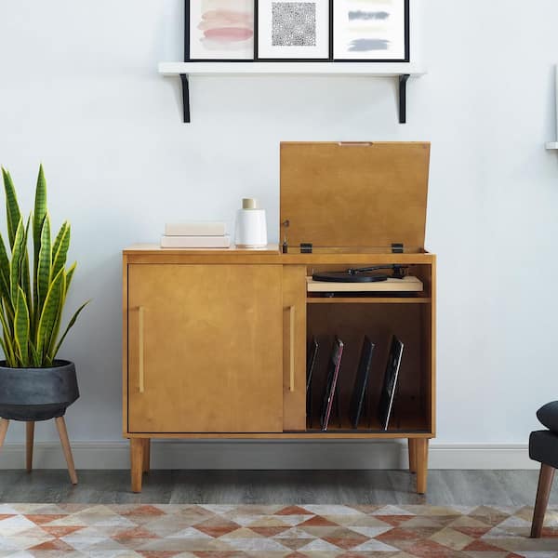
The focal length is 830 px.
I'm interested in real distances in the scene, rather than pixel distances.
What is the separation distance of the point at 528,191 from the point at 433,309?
755mm

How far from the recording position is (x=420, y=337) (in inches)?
131

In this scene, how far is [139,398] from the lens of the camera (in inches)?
119

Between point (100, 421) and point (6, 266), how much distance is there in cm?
77

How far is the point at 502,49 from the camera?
132 inches

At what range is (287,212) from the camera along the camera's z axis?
3.17 m

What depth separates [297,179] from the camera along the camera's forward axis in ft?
10.1

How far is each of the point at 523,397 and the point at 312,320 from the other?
3.06 ft

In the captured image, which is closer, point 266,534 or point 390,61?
point 266,534

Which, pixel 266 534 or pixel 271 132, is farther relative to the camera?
pixel 271 132

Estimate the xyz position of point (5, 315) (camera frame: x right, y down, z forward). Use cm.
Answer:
(-109, 15, 331)

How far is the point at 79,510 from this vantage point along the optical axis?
2.93 m

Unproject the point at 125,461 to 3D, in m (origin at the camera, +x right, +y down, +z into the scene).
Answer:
(-0.63, 0.75, 3.43)

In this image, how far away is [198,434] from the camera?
9.99ft

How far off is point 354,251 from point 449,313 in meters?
0.52

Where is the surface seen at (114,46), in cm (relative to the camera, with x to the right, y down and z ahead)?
(-66, -93, 334)

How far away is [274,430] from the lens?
304 centimetres

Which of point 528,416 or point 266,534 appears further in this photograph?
point 528,416

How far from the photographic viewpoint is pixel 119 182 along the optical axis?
3381 mm

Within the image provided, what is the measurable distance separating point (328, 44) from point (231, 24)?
40 centimetres

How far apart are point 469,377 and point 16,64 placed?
88.1 inches
